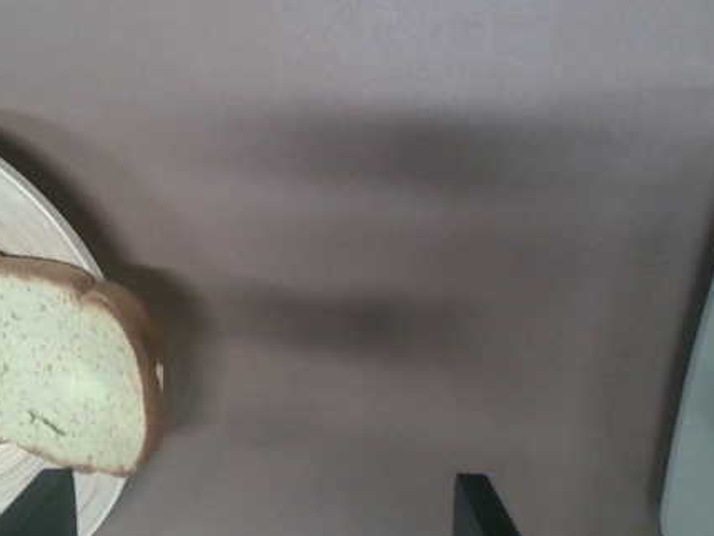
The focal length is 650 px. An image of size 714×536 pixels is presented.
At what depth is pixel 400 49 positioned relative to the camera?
302 millimetres

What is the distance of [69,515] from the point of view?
0.477 ft

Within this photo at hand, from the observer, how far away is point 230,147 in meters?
0.324

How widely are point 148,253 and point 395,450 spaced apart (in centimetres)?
17.5

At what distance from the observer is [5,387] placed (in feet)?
1.093

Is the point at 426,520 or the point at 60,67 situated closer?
the point at 60,67

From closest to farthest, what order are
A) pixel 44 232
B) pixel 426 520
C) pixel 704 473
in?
pixel 704 473
pixel 44 232
pixel 426 520

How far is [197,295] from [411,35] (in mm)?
175

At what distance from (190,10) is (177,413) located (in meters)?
0.223

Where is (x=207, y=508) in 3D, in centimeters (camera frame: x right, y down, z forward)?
(-9.2, 14.7, 39.1)

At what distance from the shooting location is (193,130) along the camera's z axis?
324mm

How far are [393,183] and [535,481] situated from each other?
181mm

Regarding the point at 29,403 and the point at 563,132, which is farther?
the point at 29,403

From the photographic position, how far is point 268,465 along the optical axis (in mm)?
376

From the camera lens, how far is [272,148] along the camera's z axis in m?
0.322

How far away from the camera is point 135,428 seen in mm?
308

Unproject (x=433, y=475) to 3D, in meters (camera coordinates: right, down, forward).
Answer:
(0.042, 0.116, 0.365)

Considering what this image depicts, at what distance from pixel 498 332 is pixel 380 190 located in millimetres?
95

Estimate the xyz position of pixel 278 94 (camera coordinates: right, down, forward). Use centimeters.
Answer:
(-3.9, -8.6, 31.4)

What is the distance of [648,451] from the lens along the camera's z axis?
0.347 meters

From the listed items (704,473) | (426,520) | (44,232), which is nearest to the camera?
(704,473)

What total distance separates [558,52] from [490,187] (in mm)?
68
